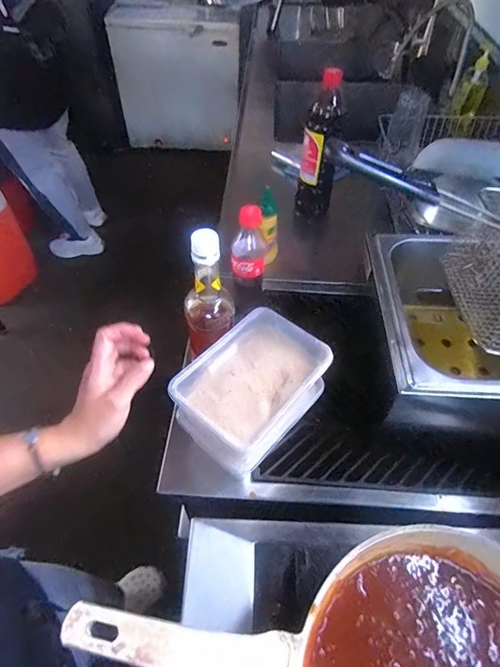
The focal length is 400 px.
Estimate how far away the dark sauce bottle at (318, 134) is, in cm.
81.7
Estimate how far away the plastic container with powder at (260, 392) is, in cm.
47.8
